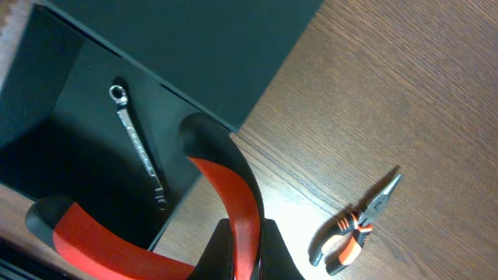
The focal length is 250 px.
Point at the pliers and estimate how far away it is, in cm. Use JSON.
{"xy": [356, 222], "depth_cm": 31.9}
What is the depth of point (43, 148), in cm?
31.5
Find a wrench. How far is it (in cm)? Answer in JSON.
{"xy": [117, 89], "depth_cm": 29.8}
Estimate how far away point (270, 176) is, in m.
0.324
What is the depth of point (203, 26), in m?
0.229
